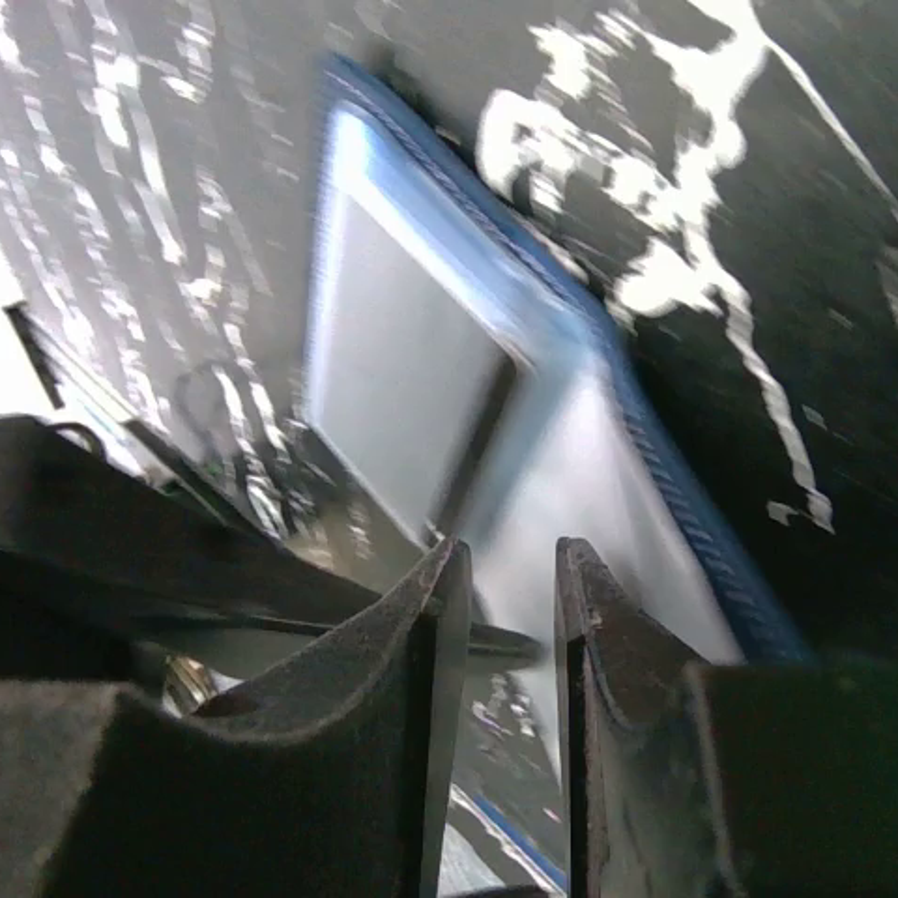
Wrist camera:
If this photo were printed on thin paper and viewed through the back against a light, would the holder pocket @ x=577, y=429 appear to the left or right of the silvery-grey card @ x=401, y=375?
left
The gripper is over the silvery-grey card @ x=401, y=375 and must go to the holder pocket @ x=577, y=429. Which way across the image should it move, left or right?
right
